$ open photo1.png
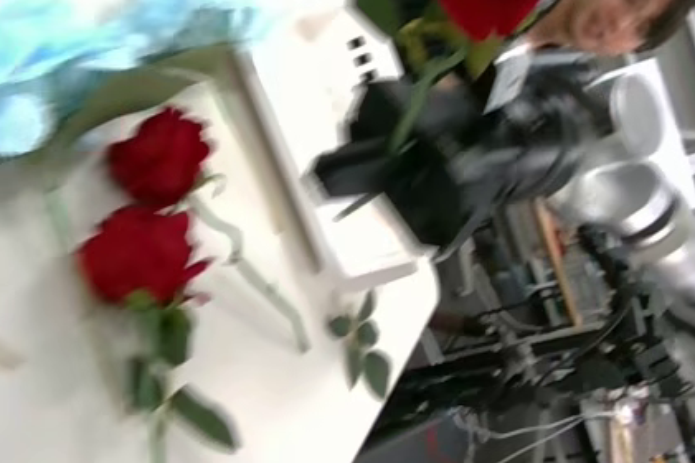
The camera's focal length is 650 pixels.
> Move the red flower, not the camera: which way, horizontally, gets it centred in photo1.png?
right
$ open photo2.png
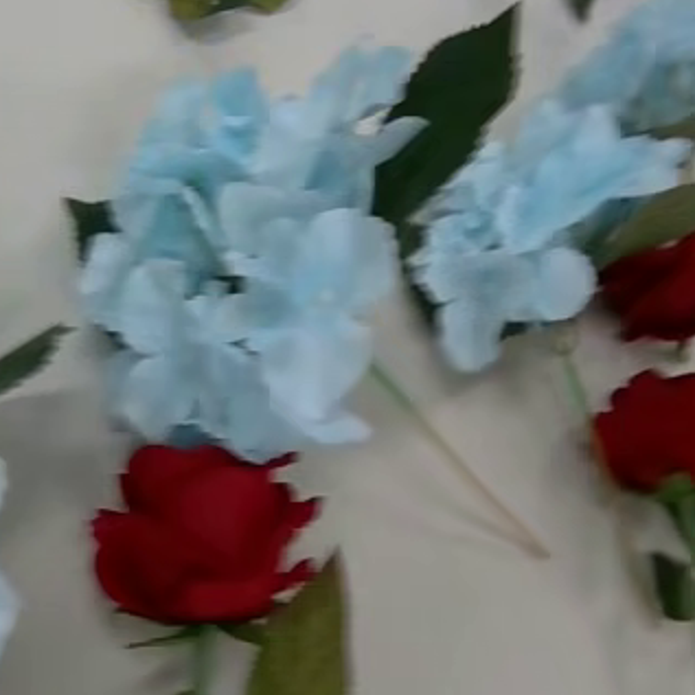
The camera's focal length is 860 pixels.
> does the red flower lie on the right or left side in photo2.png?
left
